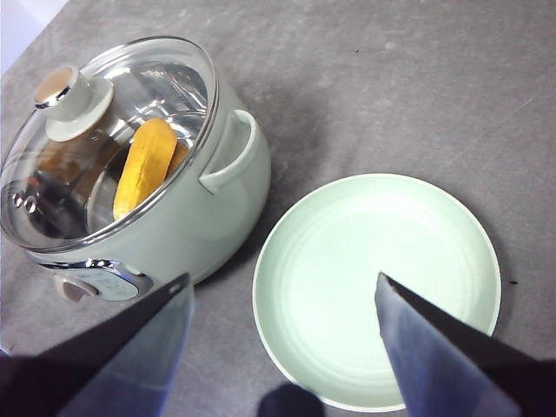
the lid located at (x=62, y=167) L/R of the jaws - Left
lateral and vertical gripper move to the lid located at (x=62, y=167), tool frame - Left by 10in / down by 2in
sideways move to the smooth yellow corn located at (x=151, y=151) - Left by 6in
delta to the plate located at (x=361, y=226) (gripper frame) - Right by 3in / down by 3in / forward by 9in
